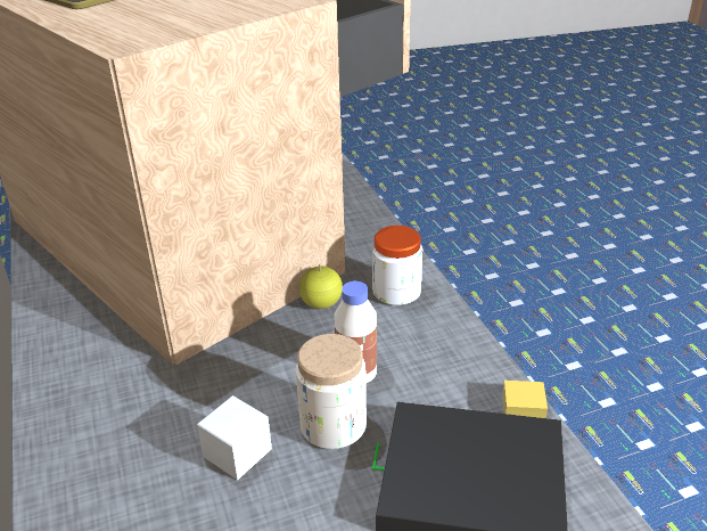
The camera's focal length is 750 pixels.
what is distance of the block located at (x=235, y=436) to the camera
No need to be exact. Close to 792 millimetres.
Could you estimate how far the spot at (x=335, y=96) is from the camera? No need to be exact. Close to 959 millimetres.
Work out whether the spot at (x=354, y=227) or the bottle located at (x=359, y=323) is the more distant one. Looks like the spot at (x=354, y=227).
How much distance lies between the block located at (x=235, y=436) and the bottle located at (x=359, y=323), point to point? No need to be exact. Close to 191 millimetres.
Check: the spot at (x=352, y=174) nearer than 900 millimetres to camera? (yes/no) No
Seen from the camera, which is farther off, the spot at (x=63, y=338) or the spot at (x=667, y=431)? The spot at (x=667, y=431), by depth.
